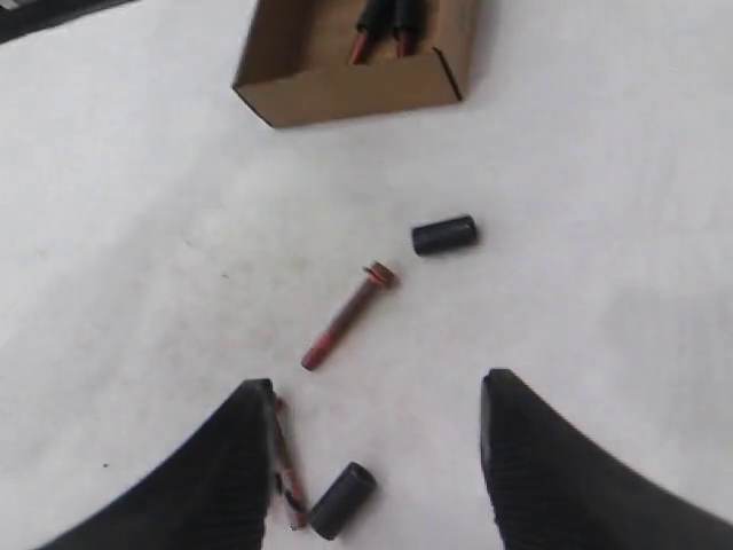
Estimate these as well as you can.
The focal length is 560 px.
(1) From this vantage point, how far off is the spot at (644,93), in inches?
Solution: Around 13.3 in.
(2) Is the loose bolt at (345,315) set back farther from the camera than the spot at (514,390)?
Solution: Yes.
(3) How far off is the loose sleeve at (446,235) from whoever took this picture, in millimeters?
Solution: Estimated at 336 mm.
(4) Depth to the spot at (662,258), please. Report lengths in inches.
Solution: About 11.4 in.
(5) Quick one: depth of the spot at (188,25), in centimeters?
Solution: 58.9 cm, roughly.
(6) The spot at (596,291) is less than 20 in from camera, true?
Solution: Yes.
